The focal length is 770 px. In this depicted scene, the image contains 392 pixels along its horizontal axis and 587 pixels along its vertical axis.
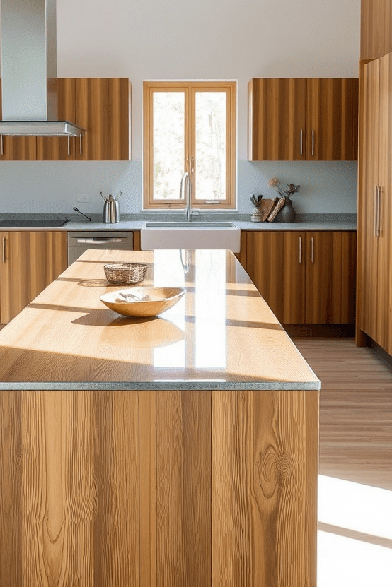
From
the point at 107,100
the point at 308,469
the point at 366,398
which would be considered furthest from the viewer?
the point at 107,100

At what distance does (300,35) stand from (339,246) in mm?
1807

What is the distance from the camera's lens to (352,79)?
5858 mm

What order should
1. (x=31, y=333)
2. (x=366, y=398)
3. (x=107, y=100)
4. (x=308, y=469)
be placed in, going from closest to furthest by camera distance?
1. (x=308, y=469)
2. (x=31, y=333)
3. (x=366, y=398)
4. (x=107, y=100)

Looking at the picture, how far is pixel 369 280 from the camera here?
18.0 feet

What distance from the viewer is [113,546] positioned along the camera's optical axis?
189cm

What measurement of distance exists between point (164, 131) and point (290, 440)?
4.88m

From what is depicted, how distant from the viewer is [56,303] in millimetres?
2727

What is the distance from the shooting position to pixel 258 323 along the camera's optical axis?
2379mm

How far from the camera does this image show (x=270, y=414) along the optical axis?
1844mm

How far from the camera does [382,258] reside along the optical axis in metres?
5.14

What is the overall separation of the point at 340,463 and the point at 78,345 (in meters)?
1.82

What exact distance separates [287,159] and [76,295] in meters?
3.50

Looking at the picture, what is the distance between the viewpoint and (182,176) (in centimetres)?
645

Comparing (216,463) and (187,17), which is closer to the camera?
(216,463)

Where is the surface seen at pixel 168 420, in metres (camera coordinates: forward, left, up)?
(1.85, 0.07, -0.30)

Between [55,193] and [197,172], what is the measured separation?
1.21 meters

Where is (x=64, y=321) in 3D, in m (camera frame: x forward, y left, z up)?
(2.42, 0.42, -0.09)

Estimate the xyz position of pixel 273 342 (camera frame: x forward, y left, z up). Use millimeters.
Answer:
(2153, -211, -131)

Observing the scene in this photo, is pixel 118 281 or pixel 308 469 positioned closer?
pixel 308 469

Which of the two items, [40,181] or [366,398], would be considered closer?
[366,398]

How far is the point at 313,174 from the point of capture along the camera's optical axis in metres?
6.42

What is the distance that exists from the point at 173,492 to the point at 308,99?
15.0ft
